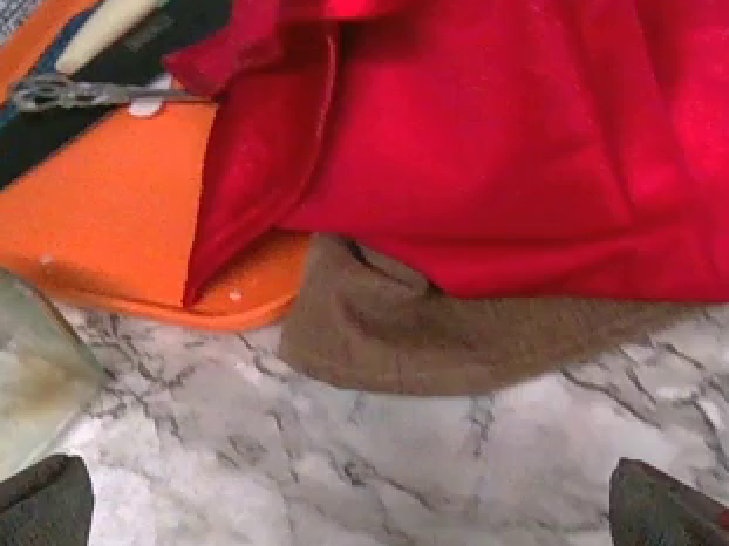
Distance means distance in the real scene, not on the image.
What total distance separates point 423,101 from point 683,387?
0.107 meters

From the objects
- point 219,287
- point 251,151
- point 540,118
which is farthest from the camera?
point 219,287

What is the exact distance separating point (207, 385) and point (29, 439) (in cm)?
6.2

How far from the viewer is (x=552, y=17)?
8.73 inches

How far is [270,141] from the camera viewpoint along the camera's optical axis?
28.1cm

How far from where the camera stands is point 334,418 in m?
0.275

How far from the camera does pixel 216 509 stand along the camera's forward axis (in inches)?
10.35

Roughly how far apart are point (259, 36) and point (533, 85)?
0.290ft

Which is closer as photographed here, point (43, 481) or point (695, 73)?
point (43, 481)

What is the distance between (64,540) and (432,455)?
0.464 ft

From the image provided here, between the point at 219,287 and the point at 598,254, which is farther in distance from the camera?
the point at 219,287

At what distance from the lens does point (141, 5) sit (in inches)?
17.53

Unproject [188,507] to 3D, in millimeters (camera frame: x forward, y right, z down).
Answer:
(265, -52, 69)

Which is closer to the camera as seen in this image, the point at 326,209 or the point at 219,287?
the point at 326,209

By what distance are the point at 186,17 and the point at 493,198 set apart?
23.5cm

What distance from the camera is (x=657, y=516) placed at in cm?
12.5

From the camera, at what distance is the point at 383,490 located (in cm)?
25.5

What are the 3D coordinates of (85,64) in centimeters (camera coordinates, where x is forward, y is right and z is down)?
(42.9, -12.7, -9.5)

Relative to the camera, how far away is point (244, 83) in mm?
290

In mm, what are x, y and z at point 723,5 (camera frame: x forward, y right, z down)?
(291, 110, -82)

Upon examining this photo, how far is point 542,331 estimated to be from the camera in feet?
0.900

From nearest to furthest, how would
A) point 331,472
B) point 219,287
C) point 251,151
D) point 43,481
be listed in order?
point 43,481
point 331,472
point 251,151
point 219,287

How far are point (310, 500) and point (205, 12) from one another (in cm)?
25.8
